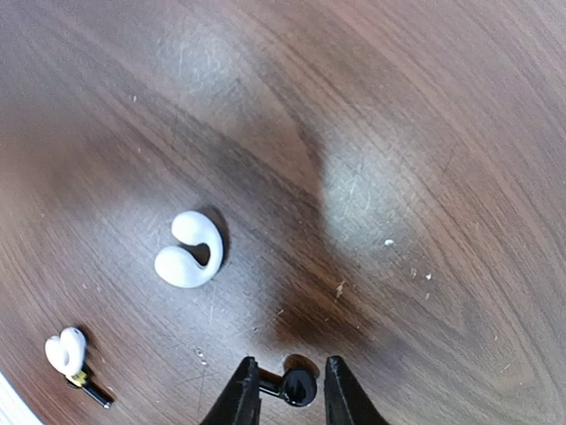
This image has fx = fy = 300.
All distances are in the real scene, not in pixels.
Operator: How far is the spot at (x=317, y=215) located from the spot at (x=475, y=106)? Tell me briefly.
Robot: I get 77 millimeters.
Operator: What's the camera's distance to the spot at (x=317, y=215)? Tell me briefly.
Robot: About 107 millimeters from the camera.
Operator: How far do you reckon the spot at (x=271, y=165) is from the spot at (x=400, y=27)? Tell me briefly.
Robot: Around 76 millimeters.
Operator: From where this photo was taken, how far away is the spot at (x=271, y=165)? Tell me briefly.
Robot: Somewhere near 107 millimeters.
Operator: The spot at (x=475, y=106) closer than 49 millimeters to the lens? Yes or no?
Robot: no
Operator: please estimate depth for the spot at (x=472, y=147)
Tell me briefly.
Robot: 99 millimeters, roughly.
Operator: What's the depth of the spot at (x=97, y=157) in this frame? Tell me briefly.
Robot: I'd estimate 114 millimeters.
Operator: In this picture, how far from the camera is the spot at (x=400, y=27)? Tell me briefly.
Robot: About 98 millimeters from the camera.
